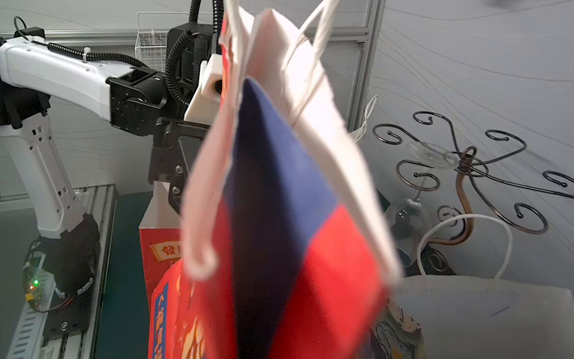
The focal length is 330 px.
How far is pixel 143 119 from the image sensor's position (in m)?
0.34

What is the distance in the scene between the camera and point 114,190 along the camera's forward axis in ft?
2.79

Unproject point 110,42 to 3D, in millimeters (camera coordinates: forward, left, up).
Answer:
(666, 402, 290)

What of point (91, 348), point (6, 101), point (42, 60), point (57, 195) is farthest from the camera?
point (91, 348)

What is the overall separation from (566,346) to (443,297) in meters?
0.12

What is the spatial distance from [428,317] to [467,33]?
1.726 ft

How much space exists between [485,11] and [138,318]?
2.715ft

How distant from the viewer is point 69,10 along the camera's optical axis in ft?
2.01

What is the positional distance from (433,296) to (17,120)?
1.875 feet

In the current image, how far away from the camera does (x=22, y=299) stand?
0.58m

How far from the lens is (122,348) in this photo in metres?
0.56

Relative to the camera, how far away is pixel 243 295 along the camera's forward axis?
3.48 inches

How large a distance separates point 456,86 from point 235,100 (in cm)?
75.5

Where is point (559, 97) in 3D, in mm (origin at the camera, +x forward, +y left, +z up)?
(579, -419, 126)

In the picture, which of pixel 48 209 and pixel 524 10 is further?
pixel 524 10

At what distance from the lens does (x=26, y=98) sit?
1.317 ft

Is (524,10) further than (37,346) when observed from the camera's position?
Yes

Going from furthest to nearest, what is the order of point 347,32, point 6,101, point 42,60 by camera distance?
point 347,32 > point 6,101 > point 42,60

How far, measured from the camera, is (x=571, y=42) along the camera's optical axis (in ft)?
1.80

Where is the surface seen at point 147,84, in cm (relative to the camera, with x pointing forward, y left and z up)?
(34.3, 15.8, 10.0)

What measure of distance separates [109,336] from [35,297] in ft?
0.49

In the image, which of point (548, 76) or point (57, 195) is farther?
point (548, 76)

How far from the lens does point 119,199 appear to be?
0.83 meters
